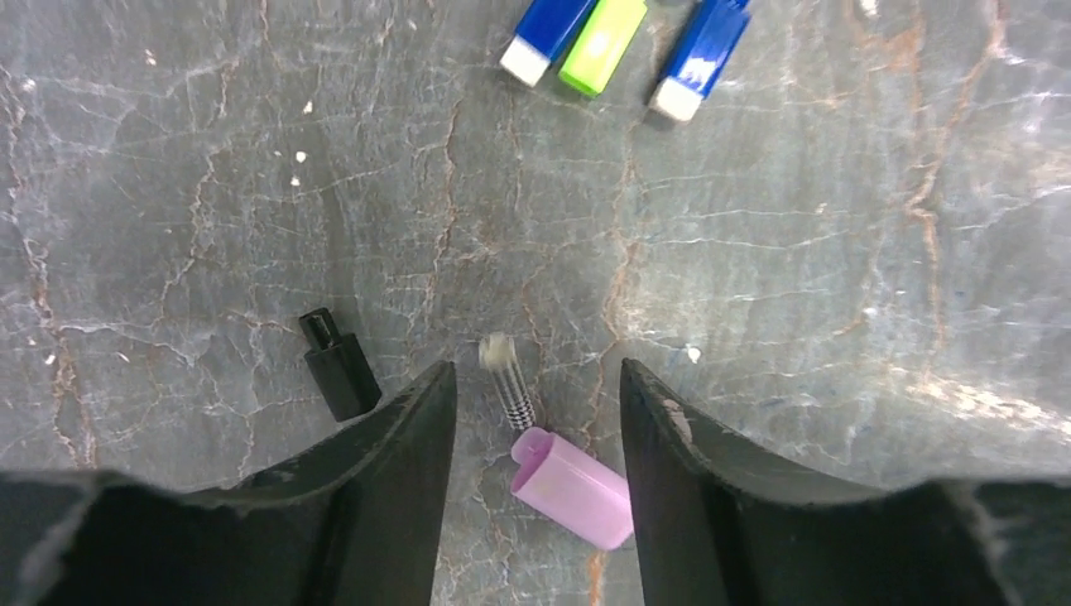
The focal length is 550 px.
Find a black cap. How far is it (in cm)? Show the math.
Location: (336, 360)
Edge pixels: (314, 374), (361, 351)
Size in pixels = √((361 - 314)² + (374 - 351)²) = 52 px
True size ≈ 1.5 cm
Distance = focal length · true size / size in pixels = 550 · 1.5 / 52 = 15.9 cm
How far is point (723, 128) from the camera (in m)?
0.157
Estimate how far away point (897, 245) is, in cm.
16.9
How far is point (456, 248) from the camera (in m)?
0.163
